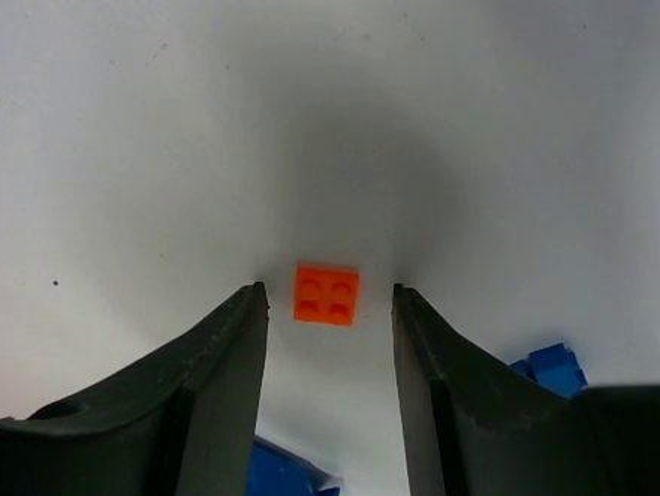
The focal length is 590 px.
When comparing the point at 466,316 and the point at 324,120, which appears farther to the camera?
the point at 466,316

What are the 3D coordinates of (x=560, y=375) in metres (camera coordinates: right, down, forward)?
(0.062, 0.034, 0.155)

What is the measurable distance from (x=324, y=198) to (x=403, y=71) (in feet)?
0.115

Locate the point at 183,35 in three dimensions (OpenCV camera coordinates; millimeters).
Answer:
(-29, -41, 114)

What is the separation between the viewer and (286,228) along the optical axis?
5.55 inches

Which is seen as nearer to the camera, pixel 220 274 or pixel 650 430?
pixel 650 430

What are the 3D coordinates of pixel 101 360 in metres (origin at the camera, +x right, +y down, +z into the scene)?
(-0.068, 0.033, 0.177)

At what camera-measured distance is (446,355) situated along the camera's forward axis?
0.096 m

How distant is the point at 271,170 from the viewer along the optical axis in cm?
13.1

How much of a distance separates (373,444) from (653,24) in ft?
0.473

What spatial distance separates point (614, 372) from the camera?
0.162 m

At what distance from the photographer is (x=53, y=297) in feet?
0.532

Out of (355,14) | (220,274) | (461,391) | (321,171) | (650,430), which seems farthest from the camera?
(220,274)

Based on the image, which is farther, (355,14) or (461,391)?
(355,14)

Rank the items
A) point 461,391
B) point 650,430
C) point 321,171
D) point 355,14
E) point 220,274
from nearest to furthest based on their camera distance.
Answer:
point 650,430, point 461,391, point 355,14, point 321,171, point 220,274

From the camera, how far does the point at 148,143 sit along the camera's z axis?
0.130m

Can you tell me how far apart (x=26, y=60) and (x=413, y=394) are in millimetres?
101

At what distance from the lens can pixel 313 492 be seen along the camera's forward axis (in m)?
0.199

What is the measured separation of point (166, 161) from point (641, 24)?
0.100 metres

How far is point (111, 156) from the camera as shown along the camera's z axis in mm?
132

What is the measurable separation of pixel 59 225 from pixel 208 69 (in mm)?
59

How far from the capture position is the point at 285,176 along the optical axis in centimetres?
13.2
